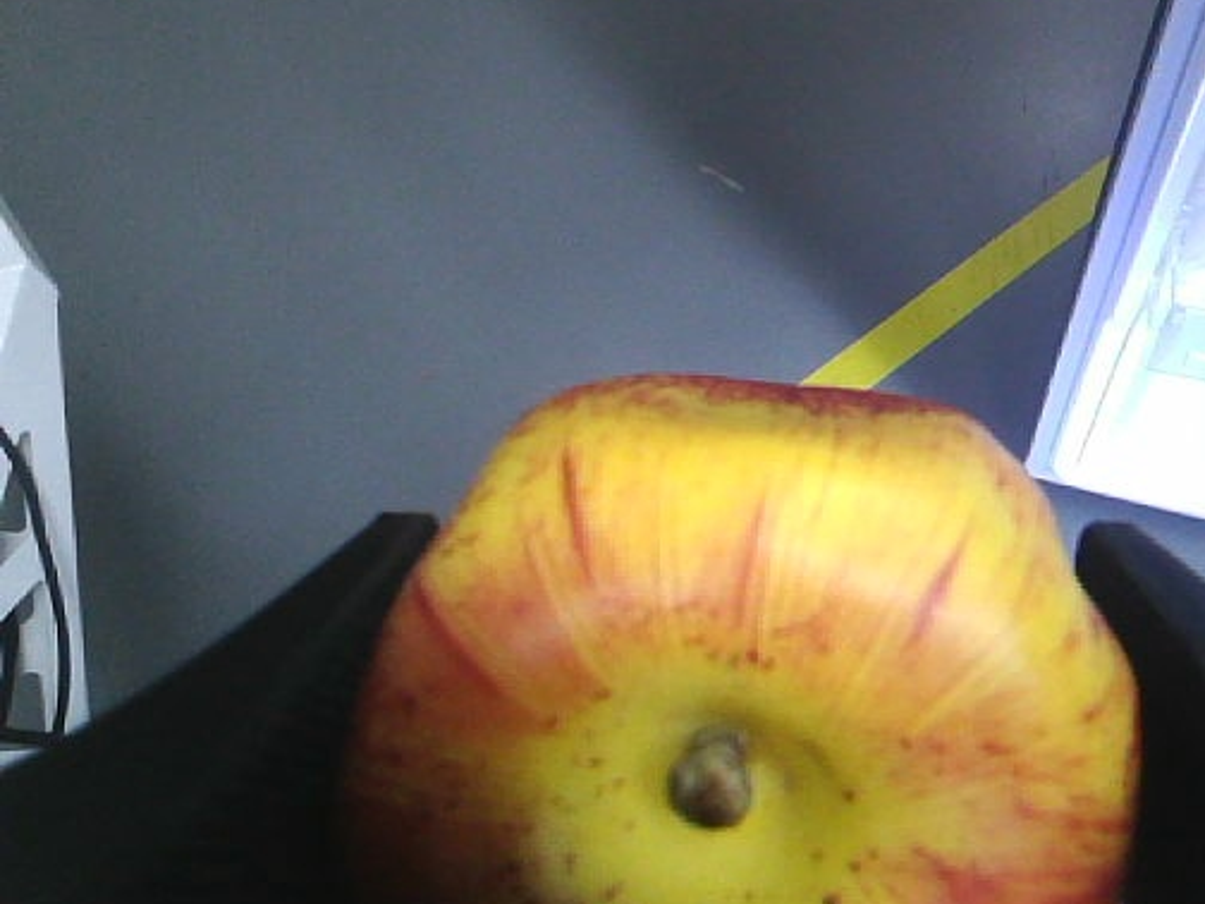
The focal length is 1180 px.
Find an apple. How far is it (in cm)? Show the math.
Position in the image: (742, 651)
Edges: (376, 648), (1120, 648)
Size in pixels = 1120 - 376 = 744 px
Actual size ≈ 6.2 cm
Depth = focal length * actual size / size in pixels = 1180 * 6.2 / 744 = 9.8 cm
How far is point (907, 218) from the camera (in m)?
1.38
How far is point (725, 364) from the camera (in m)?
1.28
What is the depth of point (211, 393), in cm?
129.8
